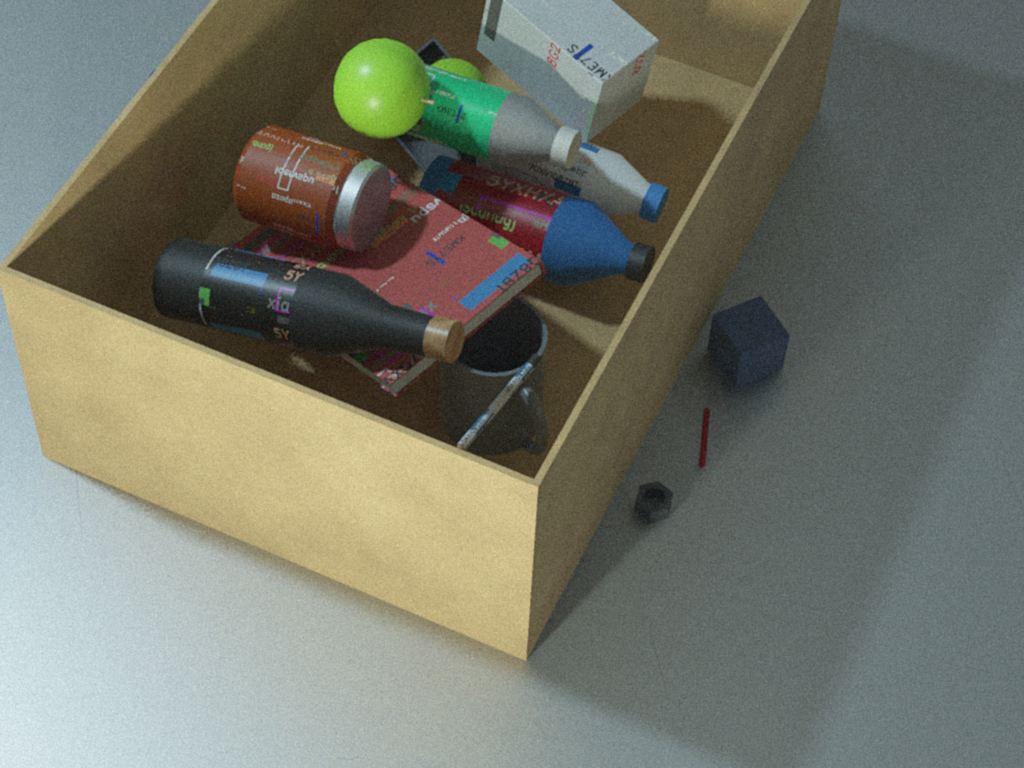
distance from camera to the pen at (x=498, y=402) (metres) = 1.6
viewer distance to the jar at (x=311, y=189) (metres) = 1.6
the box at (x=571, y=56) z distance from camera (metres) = 1.7
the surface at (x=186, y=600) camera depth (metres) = 1.6
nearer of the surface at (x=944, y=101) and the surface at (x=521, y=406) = surface at (x=521, y=406)
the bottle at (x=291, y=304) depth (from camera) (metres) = 1.6
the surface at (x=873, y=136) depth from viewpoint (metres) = 1.9
